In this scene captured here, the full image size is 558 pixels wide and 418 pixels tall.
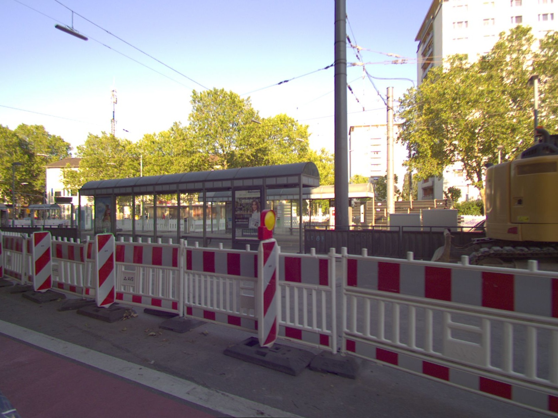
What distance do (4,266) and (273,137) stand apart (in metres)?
48.3

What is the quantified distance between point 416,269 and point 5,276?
370 inches

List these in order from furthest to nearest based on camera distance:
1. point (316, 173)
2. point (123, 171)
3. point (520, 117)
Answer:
point (123, 171)
point (520, 117)
point (316, 173)

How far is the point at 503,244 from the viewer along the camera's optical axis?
20.3 ft

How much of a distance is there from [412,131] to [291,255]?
27.4 m

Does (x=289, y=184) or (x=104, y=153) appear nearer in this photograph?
(x=289, y=184)

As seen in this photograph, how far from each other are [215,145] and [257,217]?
3432cm

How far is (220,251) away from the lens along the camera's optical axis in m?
12.1

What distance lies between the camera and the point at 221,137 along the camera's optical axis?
158ft

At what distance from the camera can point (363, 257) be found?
10103 mm

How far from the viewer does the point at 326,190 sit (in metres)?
20.2

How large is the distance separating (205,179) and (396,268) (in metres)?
7.34

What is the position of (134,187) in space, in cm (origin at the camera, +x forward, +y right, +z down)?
(1447, -615, -88)

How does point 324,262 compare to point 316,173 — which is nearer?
point 324,262

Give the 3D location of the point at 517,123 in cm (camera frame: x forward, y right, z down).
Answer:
(2905, 1893, -665)

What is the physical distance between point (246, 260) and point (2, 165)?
3376 inches

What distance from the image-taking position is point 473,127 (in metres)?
31.9

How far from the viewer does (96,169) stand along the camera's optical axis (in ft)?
190

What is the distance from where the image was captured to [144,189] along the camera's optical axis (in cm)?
1424

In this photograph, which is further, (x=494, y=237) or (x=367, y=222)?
(x=367, y=222)

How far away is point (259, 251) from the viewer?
1169 centimetres

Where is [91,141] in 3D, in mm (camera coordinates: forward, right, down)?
(61095, -33984, -11825)

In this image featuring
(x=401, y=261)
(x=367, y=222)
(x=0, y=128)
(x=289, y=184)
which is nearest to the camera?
(x=401, y=261)
